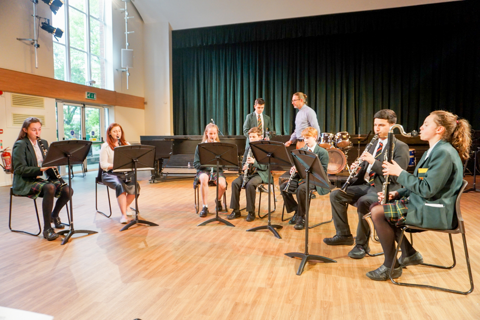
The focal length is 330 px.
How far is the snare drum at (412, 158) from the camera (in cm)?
639.8
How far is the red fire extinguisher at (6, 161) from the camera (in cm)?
362.5
